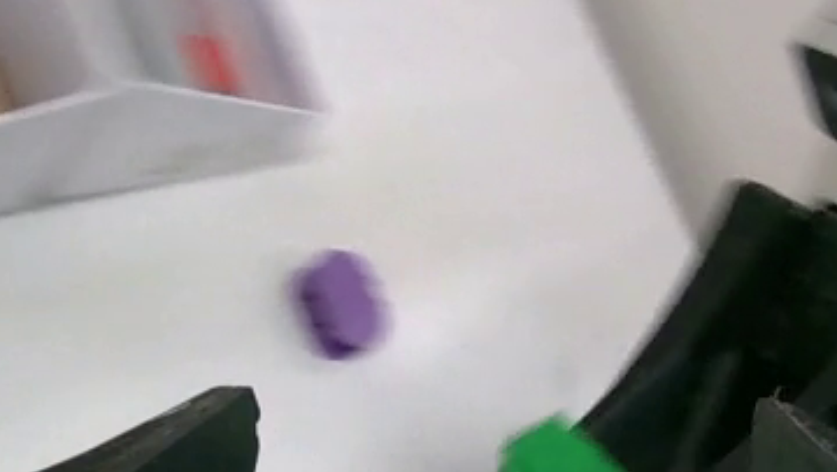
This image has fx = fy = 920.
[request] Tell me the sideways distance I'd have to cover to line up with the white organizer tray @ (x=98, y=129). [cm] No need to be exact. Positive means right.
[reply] -20
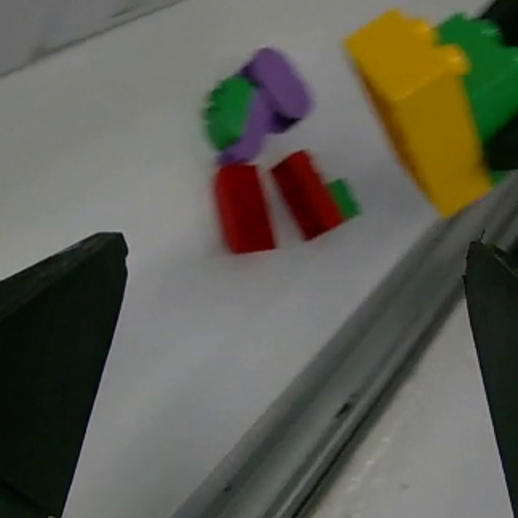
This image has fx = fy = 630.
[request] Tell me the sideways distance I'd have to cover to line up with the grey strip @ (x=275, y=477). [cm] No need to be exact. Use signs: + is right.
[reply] -2
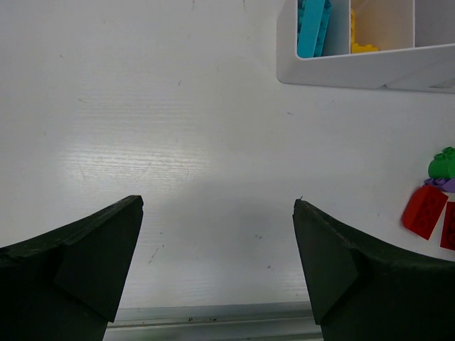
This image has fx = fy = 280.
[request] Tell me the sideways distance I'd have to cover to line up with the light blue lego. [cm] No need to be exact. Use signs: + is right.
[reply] 9
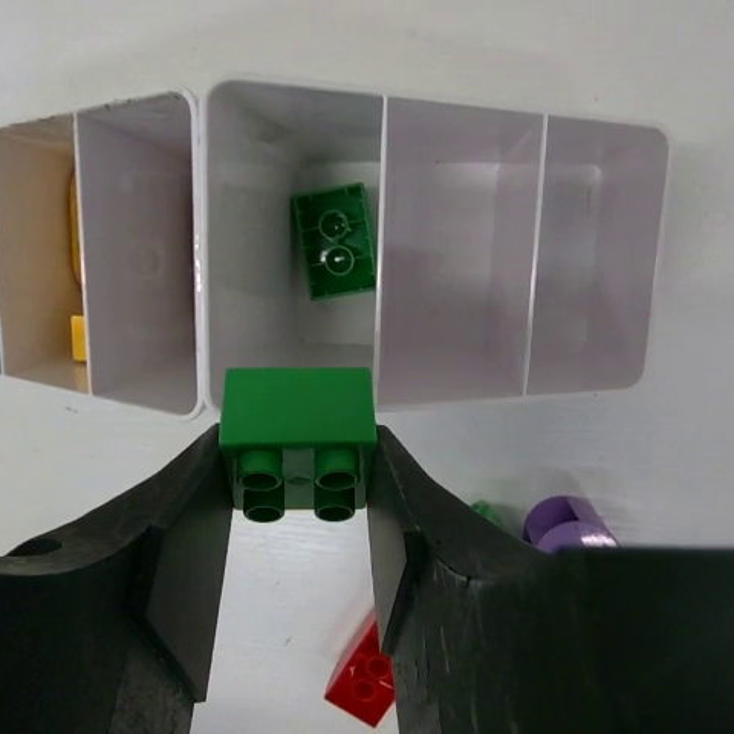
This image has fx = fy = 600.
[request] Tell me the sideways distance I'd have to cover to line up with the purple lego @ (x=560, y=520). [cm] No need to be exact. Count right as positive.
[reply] 12
